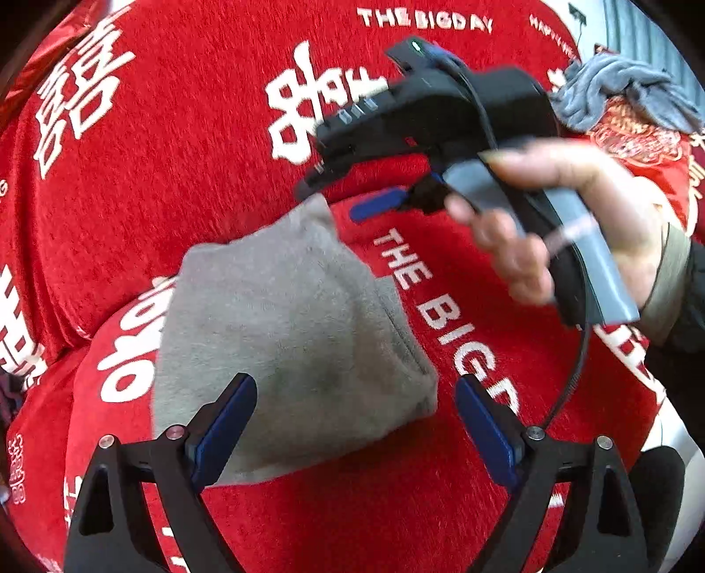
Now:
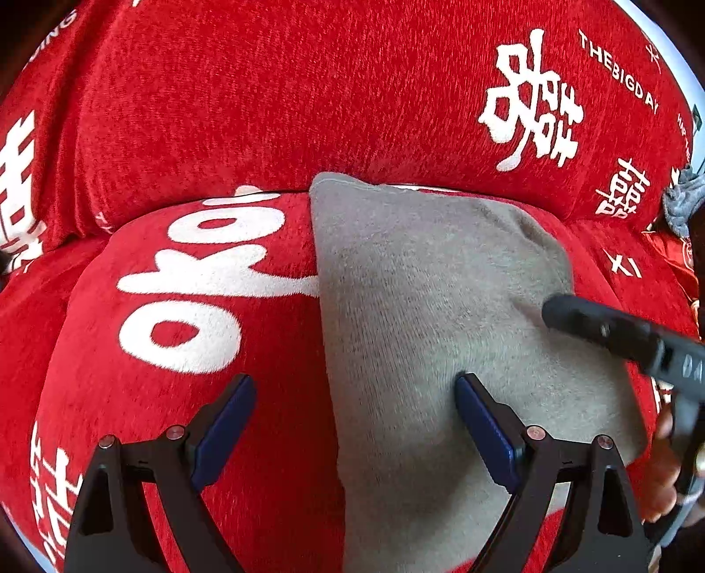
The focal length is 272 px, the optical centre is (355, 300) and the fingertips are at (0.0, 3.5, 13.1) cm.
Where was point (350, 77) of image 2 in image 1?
[173, 182]
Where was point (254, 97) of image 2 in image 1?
[130, 222]
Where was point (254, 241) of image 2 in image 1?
[163, 314]
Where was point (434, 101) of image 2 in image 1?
[232, 165]
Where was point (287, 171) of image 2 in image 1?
[172, 259]
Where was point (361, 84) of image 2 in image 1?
[182, 183]
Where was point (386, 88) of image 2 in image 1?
[198, 176]
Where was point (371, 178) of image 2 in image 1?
[228, 238]
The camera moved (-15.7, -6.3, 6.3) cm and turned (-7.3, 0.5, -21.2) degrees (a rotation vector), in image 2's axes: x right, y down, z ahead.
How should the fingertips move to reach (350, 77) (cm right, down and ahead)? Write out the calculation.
Match in image 1: (173, 182)
Lens distortion: too large to triangulate
Estimated depth ≈ 18.2 cm
Right of the camera ≈ -0.5 cm
Down from the camera ≈ -19.8 cm
Offset = (right, down, depth) − fingertips = (-0.5, -19.8, 18.2) − (0.0, 3.5, 13.1) = (-0.5, -23.3, 5.1) cm
Between the fingers? no
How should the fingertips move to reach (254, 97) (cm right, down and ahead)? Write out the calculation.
Match in image 1: (130, 222)
Lens distortion: too large to triangulate
Estimated depth ≈ 18.2 cm
Right of the camera ≈ -9.0 cm
Down from the camera ≈ -18.3 cm
Offset = (right, down, depth) − fingertips = (-9.0, -18.3, 18.2) − (0.0, 3.5, 13.1) = (-9.0, -21.8, 5.1) cm
Between the fingers? no
